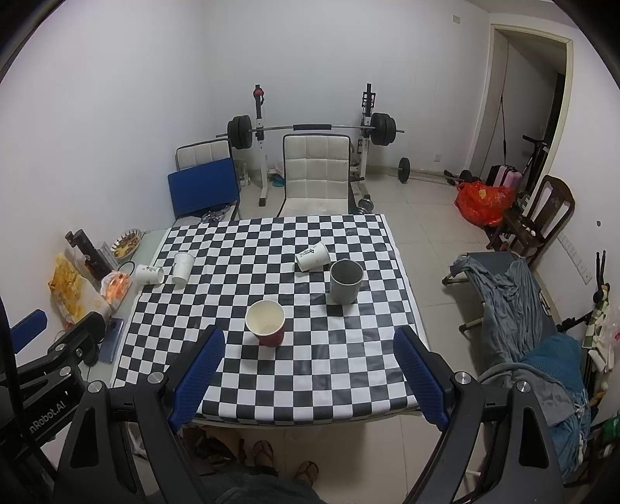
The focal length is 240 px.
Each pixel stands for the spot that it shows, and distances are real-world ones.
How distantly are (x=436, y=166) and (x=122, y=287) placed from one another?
3299 mm

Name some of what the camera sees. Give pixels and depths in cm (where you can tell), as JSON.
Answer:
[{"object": "grey cup", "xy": [345, 280]}, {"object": "upright white cup", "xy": [183, 268], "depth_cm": 69.4}, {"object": "white paper cup", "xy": [312, 256], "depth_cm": 70.6}, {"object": "red paper cup", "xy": [266, 322], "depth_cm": 52.5}, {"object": "checkered table", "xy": [310, 387], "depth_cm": 50.8}]

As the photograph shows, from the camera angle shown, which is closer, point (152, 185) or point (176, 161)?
point (152, 185)

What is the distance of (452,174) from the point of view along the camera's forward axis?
258.3 cm

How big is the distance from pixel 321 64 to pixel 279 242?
2042mm

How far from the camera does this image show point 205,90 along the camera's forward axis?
1665 mm

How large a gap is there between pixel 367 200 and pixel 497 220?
1397 mm

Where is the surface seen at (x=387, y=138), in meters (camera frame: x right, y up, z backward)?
(0.725, 1.146, -1.900)

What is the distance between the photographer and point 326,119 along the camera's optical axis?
216.3 cm

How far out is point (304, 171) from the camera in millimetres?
1434

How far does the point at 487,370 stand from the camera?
96.1 cm

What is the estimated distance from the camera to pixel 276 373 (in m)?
0.533

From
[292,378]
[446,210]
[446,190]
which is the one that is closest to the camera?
[292,378]

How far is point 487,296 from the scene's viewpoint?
3.798 feet

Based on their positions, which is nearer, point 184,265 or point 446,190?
point 184,265

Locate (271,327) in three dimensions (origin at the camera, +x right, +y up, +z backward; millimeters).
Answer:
(-83, -146, -528)

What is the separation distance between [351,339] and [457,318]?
4.017 feet

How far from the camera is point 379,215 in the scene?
0.922 meters
